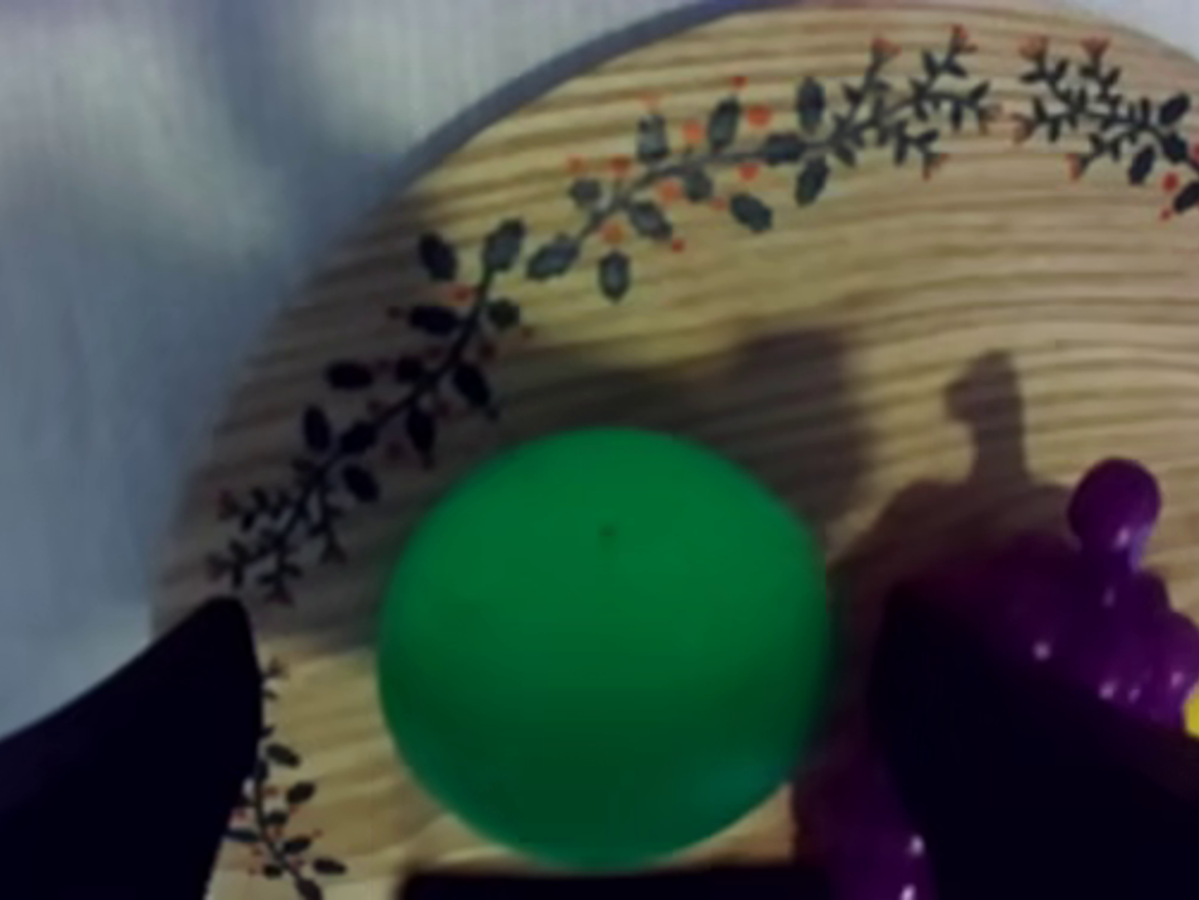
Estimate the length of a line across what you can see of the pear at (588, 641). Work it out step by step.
True size: about 6.7 cm
Opposite edges: (391, 576), (813, 717)
Size in the image = sqrt((813 - 391)^2 + (717 - 576)^2) = 445 px
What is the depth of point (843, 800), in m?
0.160
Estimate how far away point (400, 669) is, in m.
0.135
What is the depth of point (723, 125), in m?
0.138
